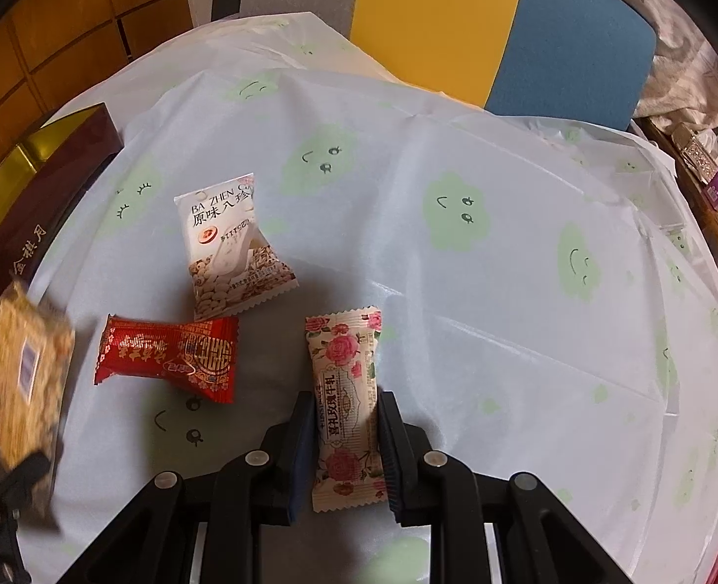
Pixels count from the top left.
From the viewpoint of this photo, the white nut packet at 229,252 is 0.127 m away.
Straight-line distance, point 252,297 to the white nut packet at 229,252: 0.023 m.
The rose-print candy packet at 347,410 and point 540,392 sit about 0.095 m from each other.
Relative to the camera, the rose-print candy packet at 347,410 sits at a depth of 0.104 m.
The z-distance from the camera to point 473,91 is 0.579 m.
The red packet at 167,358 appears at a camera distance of 0.101 m.
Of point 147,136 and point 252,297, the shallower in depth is point 252,297.
